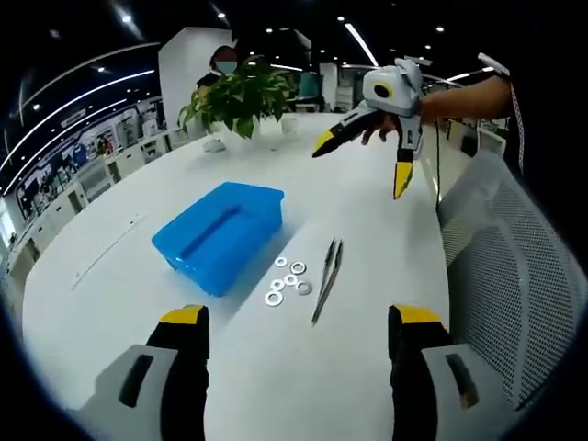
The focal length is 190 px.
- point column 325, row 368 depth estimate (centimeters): 13
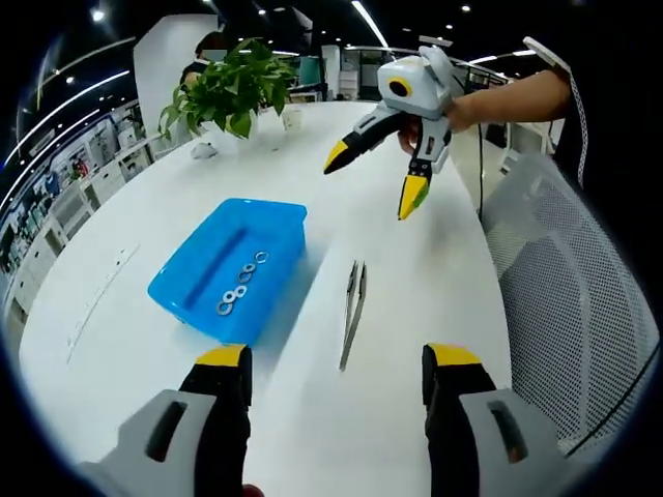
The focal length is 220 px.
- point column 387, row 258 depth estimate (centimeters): 26
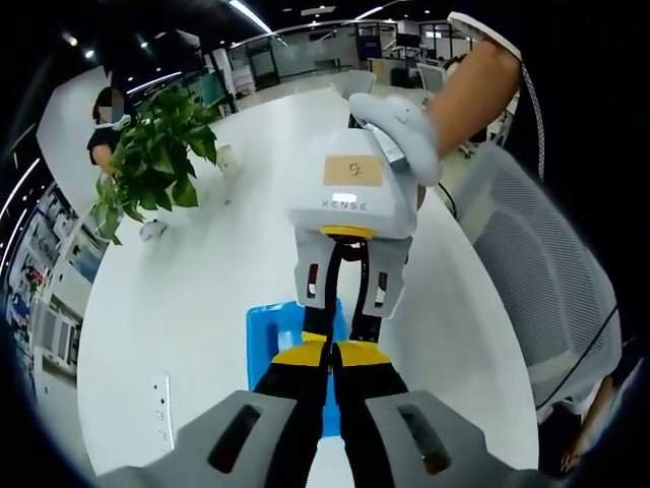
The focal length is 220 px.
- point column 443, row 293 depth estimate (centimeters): 28
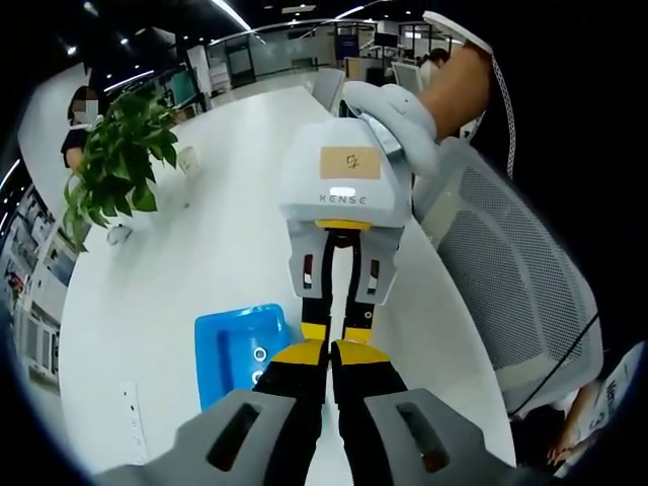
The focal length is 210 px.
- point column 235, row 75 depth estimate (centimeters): 441
